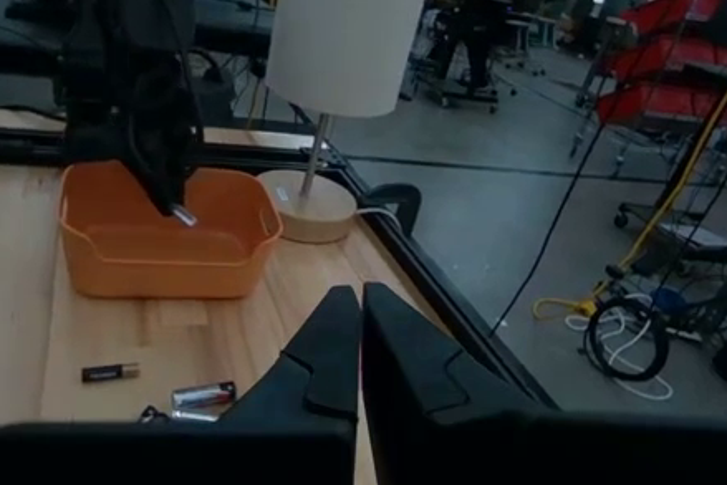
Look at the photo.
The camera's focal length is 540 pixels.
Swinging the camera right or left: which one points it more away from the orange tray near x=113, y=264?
right

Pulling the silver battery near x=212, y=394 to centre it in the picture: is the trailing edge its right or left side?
left

